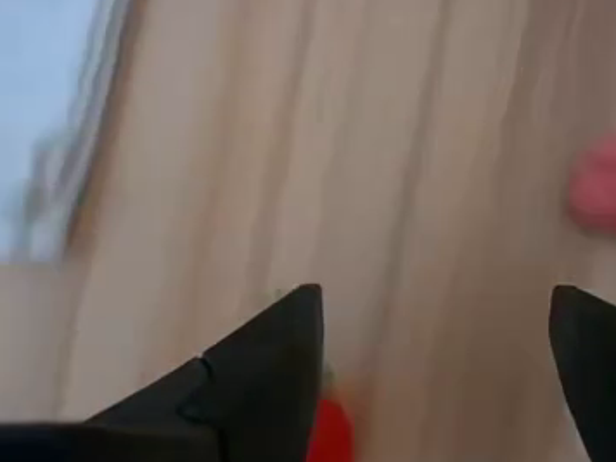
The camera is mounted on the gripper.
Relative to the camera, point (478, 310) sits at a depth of 0.15 m.
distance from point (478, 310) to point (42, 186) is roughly 0.14 m
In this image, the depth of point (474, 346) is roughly 0.15 m.
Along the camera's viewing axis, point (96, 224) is 0.19 m out.
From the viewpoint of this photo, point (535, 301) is 0.15 m away.
